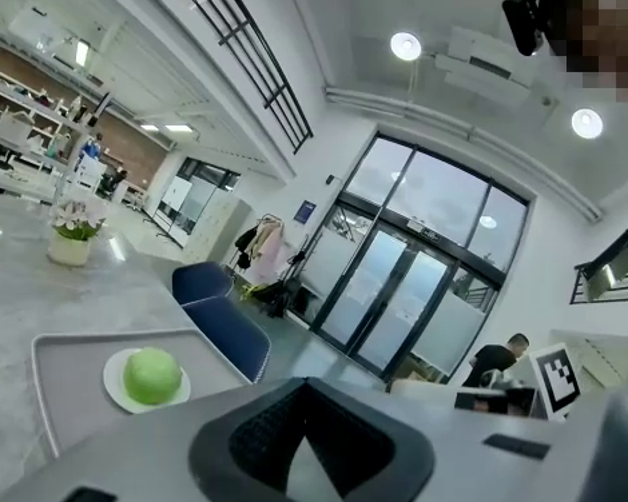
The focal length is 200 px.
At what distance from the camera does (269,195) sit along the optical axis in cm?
439.1

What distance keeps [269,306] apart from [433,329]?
9.491 ft

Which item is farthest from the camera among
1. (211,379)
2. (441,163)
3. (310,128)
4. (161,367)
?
(310,128)

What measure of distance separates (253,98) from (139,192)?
17.714 ft

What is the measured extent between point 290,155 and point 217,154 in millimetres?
2734

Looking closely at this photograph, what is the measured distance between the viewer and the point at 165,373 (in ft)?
0.777

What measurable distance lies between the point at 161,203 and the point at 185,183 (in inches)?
45.48

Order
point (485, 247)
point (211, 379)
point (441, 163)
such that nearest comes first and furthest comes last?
point (211, 379)
point (485, 247)
point (441, 163)

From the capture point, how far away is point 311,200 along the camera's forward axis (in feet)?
13.315

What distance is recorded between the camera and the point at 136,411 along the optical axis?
0.172 metres

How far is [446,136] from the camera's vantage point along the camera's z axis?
11.568 feet

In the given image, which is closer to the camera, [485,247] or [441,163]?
[485,247]

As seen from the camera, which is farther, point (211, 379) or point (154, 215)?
point (154, 215)

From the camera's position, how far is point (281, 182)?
439.9cm

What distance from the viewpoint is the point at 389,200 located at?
3889 millimetres

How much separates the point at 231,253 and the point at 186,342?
4064mm

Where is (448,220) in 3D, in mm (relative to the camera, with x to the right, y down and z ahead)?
(2507, -624, 3458)

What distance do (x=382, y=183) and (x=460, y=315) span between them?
2906 millimetres

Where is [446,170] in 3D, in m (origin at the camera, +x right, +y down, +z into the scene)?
(2.719, -1.733, 3.726)

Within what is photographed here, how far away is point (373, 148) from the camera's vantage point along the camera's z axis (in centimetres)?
431.5

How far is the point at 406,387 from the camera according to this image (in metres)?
0.142

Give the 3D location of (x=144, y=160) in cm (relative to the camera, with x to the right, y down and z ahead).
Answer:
(-526.0, -307.7, 509.9)

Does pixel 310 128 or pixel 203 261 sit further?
pixel 310 128
